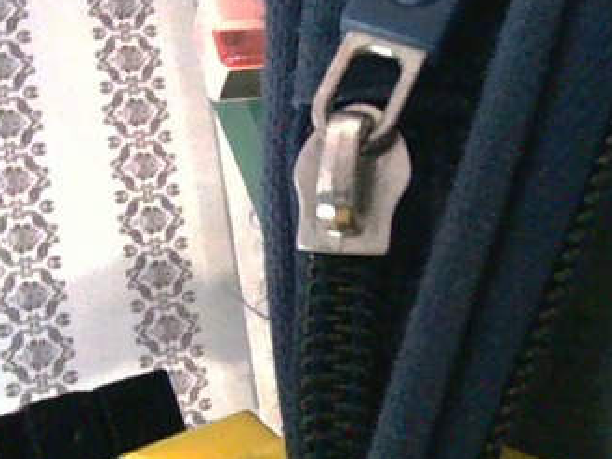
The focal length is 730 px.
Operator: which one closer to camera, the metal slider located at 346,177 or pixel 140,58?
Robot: metal slider located at 346,177
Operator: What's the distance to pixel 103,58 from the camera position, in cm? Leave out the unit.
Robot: 79.5
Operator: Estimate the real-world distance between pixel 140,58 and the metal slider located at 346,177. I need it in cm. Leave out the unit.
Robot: 78.8
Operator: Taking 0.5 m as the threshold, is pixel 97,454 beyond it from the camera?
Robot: No.
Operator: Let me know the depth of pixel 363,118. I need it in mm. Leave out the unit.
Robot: 66
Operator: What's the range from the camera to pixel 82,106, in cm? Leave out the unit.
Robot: 78.6
